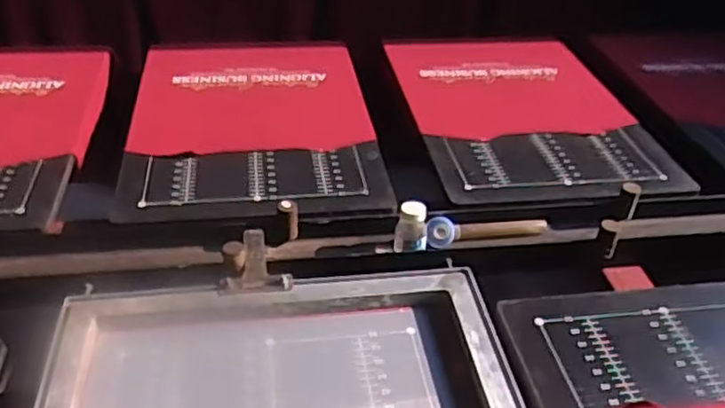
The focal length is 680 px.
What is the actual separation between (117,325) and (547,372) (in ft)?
1.537

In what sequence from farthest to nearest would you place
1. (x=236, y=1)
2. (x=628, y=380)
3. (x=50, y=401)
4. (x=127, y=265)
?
(x=236, y=1), (x=127, y=265), (x=628, y=380), (x=50, y=401)

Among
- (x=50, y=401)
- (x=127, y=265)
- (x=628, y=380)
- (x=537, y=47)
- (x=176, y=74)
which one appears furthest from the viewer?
(x=537, y=47)

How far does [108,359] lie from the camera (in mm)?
709

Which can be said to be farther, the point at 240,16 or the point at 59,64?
the point at 240,16

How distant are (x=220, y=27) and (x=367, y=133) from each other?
0.797 m

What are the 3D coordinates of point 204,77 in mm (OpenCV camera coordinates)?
(-286, -230, 1228)

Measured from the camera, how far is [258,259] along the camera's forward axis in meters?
0.794

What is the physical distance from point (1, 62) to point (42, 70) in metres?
0.081

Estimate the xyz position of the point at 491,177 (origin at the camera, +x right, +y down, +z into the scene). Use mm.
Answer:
(194, -39, 1014)

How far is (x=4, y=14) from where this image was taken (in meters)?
1.639

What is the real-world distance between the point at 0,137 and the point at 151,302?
483 mm

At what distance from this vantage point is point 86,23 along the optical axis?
1.684 m

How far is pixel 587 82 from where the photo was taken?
1288mm

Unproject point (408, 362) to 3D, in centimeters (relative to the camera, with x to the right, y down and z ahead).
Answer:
(5.0, 17.2, 73.2)

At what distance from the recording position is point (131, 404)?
67.6 centimetres

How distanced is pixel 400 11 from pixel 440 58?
0.294 meters

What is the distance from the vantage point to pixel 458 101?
119.0 cm

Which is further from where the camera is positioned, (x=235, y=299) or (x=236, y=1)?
(x=236, y=1)

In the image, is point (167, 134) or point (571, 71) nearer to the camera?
point (167, 134)

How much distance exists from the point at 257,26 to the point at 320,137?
75.0cm

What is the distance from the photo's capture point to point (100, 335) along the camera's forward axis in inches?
28.53

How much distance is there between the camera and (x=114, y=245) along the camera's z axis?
863 mm
